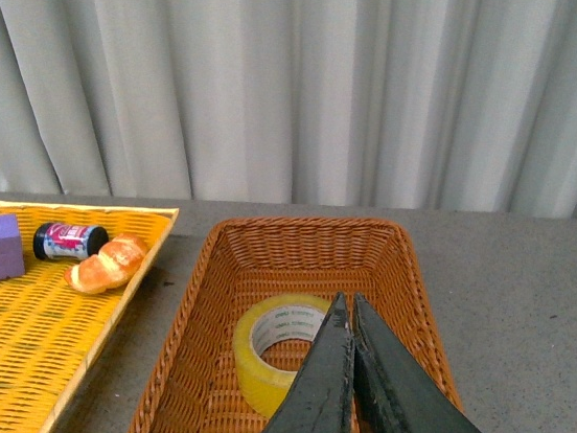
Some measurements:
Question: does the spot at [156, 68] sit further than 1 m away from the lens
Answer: no

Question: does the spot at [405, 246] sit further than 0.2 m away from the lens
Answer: yes

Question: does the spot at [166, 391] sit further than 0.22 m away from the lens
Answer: yes

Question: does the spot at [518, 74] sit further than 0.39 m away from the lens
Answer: yes

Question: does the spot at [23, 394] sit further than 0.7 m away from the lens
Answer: no

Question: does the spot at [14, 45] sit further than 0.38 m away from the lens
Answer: yes

